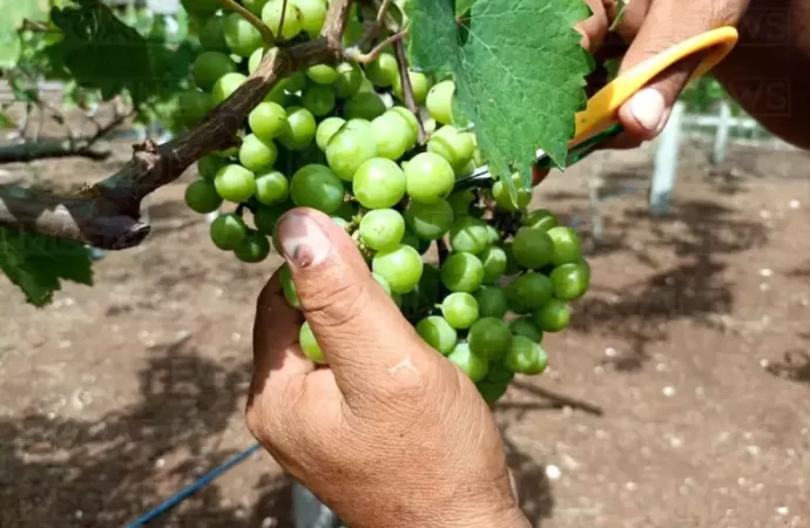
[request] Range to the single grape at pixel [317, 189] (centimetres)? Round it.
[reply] 42 centimetres
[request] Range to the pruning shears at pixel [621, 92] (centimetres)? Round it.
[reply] 45 centimetres
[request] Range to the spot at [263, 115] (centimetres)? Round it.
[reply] 42 centimetres
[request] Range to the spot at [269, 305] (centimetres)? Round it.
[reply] 48 centimetres
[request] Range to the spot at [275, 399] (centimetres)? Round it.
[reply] 48 centimetres
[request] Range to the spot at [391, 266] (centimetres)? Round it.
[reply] 42 centimetres
